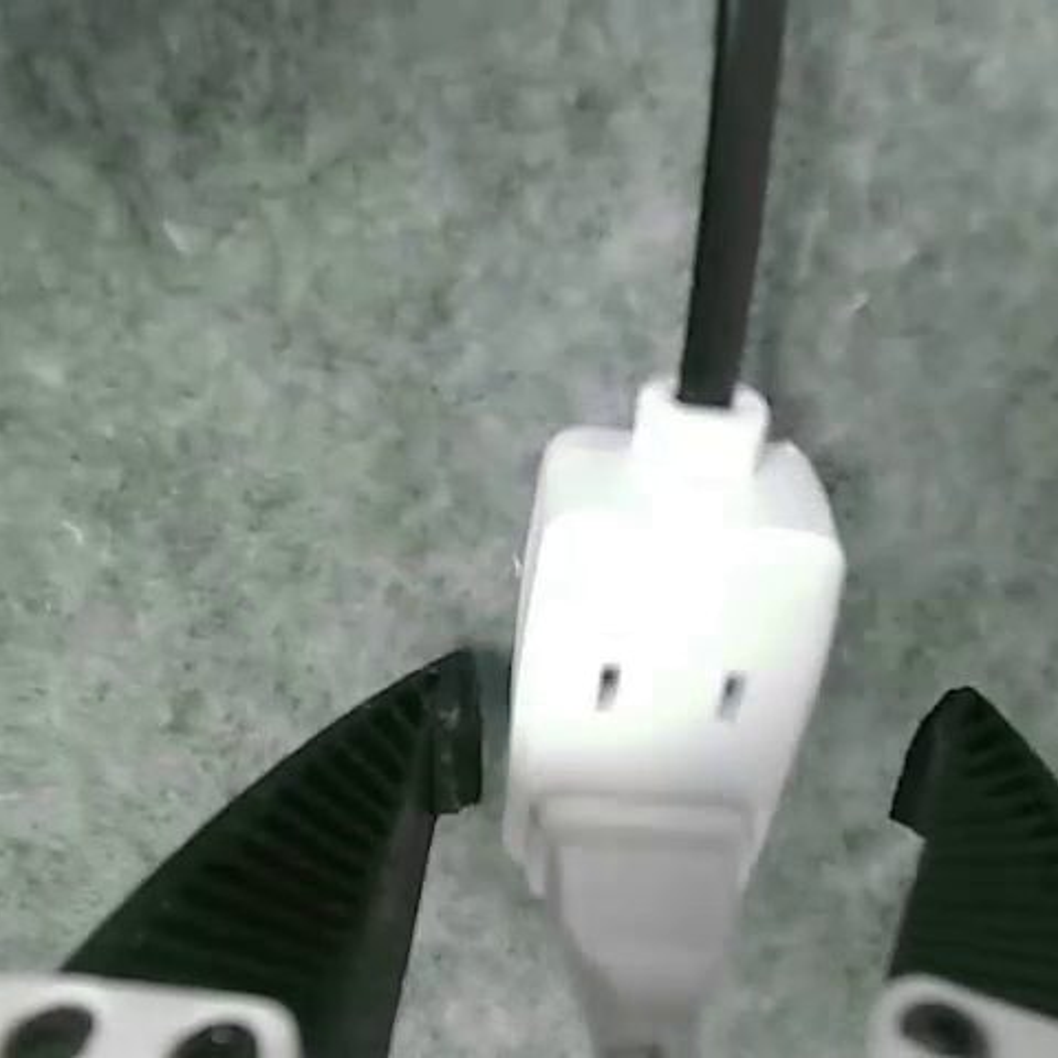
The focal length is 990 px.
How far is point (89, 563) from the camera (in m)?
0.12
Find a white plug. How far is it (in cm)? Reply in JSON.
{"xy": [682, 563], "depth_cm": 9.3}
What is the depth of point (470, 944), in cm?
14.6
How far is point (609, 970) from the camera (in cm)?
10.1
